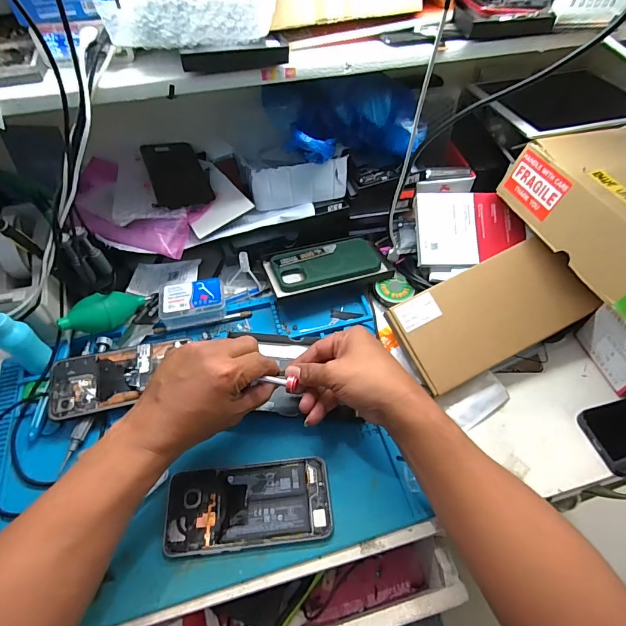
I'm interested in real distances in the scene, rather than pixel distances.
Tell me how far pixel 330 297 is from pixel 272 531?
0.995 ft

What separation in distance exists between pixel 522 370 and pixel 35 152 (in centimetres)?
70.9

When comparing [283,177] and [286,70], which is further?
[283,177]

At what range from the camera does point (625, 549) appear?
119.0 centimetres

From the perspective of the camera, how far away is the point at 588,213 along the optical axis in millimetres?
411

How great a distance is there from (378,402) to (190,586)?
0.242 meters

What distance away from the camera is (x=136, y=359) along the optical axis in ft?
1.530

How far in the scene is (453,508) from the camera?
313mm

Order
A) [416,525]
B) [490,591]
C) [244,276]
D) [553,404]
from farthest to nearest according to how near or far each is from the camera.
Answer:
[244,276]
[553,404]
[416,525]
[490,591]

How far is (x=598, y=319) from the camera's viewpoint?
47.7cm

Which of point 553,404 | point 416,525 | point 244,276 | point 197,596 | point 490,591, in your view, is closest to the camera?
point 490,591

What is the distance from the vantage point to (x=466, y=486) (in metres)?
0.307

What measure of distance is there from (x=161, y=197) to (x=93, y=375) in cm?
24.1

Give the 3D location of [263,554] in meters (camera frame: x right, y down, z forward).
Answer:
(-0.047, 0.229, 0.368)

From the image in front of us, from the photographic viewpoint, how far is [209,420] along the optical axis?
1.083 feet

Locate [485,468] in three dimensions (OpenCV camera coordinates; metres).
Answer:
(0.141, 0.127, 0.316)

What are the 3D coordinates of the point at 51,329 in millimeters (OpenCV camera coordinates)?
(-327, 21, 485)

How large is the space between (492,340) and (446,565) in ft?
0.818

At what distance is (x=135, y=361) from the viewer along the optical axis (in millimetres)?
465

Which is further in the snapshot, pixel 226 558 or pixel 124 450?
pixel 226 558

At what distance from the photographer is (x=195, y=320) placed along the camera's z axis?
522 millimetres

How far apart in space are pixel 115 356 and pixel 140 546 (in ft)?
0.692

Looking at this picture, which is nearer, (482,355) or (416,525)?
(416,525)
